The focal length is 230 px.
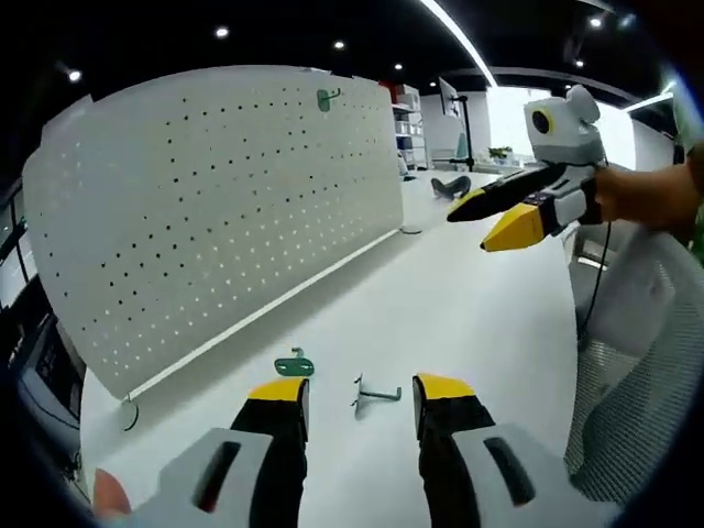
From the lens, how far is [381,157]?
47.0 centimetres

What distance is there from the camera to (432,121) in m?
4.345

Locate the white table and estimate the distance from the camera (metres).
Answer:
[463, 330], 0.254 metres

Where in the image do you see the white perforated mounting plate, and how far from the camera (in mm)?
[221,209], 257 mm

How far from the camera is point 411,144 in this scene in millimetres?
3983

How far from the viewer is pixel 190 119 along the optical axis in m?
0.184

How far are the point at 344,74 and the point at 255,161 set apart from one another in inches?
169.38

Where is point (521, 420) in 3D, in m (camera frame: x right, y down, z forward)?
(0.147, 0.135, 0.135)

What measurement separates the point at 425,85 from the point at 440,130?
48.80 inches

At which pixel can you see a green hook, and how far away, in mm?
(326, 99), 323 mm

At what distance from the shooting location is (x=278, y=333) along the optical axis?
29.6cm

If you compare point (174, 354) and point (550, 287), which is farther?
point (550, 287)

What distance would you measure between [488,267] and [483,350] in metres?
0.197

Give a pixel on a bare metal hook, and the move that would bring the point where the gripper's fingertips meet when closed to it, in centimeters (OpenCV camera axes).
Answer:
[377,395], offset (2.2, 6.7, 7.0)

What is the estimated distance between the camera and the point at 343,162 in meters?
0.393

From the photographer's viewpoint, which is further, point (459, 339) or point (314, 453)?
point (459, 339)

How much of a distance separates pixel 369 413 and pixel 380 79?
17.054 feet

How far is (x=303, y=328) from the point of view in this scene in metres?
0.303

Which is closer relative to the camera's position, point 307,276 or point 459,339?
point 459,339

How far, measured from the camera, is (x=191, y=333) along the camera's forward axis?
25.3 centimetres

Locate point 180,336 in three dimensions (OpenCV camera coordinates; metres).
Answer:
(-0.240, 0.090, 0.240)
